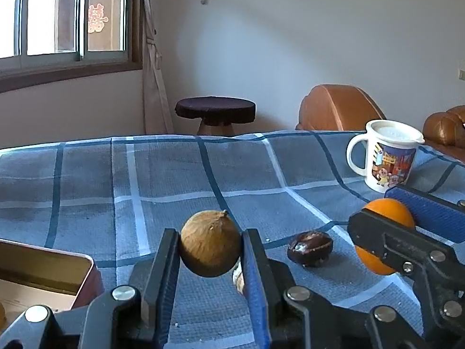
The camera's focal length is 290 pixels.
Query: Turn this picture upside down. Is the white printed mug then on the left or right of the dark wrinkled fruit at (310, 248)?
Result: Left
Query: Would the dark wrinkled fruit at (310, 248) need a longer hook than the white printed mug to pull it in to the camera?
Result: No
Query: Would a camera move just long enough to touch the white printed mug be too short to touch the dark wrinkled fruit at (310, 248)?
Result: No
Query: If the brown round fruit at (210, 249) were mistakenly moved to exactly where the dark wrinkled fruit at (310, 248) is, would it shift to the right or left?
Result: Right
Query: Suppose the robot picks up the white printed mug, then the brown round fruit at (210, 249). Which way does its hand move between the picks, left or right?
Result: Left
